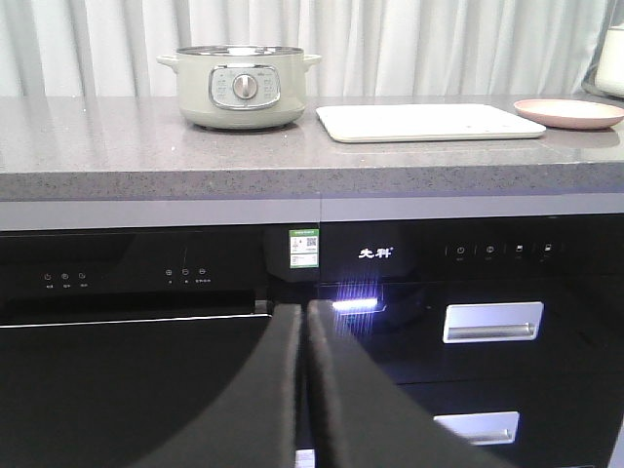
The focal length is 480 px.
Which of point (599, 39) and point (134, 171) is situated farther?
point (599, 39)

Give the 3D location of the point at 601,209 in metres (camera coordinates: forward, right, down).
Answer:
(0.753, 0.464, -0.005)

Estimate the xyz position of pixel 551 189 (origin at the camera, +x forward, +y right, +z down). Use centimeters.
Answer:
(72.4, 37.2, -3.4)

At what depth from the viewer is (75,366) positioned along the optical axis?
77.1 centimetres

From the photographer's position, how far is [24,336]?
2.418ft

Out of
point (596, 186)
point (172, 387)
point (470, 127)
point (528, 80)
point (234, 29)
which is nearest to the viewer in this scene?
point (596, 186)

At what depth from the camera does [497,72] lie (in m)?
1.285

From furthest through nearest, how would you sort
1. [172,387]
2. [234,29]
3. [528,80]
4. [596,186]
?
[528,80]
[234,29]
[172,387]
[596,186]

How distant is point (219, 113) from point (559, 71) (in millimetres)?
969

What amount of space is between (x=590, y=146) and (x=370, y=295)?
1.406 feet

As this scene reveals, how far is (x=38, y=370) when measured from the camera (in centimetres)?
76.9

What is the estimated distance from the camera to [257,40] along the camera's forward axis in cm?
121.4

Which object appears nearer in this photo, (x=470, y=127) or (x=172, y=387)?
(x=172, y=387)

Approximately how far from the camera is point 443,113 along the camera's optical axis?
3.300 ft

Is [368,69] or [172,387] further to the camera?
[368,69]

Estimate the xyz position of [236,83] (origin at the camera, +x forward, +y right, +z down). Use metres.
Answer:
(0.812, -0.108, -0.217)

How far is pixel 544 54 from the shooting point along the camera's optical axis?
128.2 cm

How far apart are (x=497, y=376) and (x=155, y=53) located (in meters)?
1.050

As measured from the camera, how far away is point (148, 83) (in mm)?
1248

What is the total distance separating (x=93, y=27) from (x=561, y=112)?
108.8 centimetres

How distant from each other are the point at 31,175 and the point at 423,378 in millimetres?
702

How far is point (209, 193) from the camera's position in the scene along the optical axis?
69.0 cm

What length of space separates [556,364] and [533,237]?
265mm
